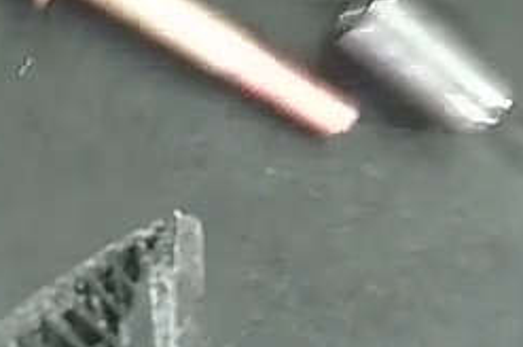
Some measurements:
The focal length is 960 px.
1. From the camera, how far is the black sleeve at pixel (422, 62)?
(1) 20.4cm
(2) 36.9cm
1
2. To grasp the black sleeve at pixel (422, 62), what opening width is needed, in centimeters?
1.8cm
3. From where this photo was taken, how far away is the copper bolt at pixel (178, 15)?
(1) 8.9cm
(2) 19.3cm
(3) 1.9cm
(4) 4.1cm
2
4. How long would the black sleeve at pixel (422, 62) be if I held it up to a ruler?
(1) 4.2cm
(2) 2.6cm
1
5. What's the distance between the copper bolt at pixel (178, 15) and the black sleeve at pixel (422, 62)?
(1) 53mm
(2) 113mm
1
